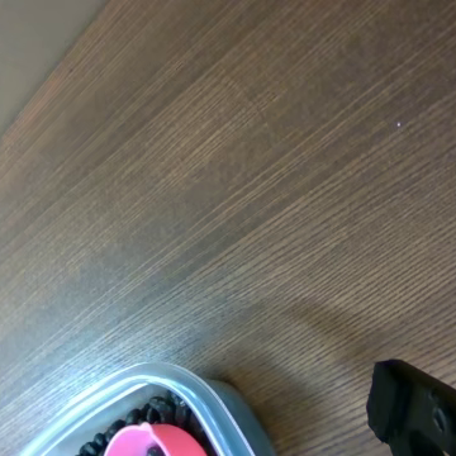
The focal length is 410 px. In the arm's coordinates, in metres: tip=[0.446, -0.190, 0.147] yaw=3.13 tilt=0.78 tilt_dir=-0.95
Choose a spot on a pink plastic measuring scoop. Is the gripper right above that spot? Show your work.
Pink plastic measuring scoop: at (145, 436)
Where the gripper would land: (324, 332)
Offset right in the picture ≈ -0.082 m
Offset up in the picture ≈ -0.054 m
Picture right, in the arm's axes = (cos(yaw), sin(yaw)) = (cos(3.13), sin(3.13)) = (-1.000, 0.012)
Picture up, in the arm's axes = (-sin(yaw), cos(yaw)) = (-0.012, -1.000)
Move = offset right × picture right + offset up × picture up = -0.082 × (-1.000, 0.012) + (-0.054) × (-0.012, -1.000) = (0.083, 0.053) m
Goal = tip + move = (0.446, -0.190) + (0.083, 0.053) = (0.529, -0.137) m
Length of the move = √(0.083² + 0.053²) = 0.098 m
Lined up (within 0.02 m)? 0.098 ≥ 0.02, so no
